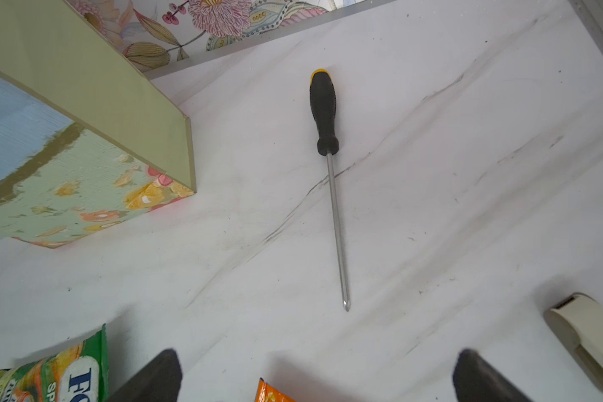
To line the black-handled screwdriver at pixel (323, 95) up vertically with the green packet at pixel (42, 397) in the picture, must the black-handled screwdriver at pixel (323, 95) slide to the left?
yes
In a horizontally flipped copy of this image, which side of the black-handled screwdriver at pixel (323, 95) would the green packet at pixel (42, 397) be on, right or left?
right
